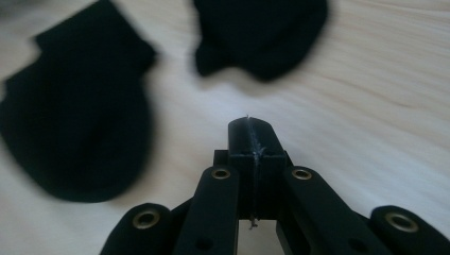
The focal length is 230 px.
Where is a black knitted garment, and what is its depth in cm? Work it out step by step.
Location: (76, 119)
Edges: (22, 166), (151, 47)
Size in pixels = √((151 - 22)² + (166 - 47)²) = 176 px
Real size ≈ 11.3 cm
Distance = focal length × real size / size in pixels = 230 × 11.3 / 176 = 14.8 cm
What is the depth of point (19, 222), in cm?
12.9
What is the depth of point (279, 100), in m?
0.145
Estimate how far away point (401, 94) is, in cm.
13.8
